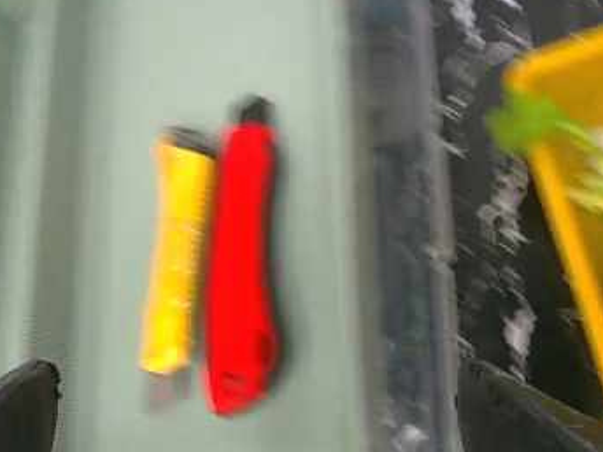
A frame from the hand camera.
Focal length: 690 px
Moving straight along its axis, the tool tip reaches the level of the red utility knife at (x=244, y=349) after 10 cm.
Relative to my fingers, the yellow utility knife at (x=184, y=155) is on my left.
The axial distance from the jaws to the yellow utility knife at (x=184, y=155) is 20 cm.
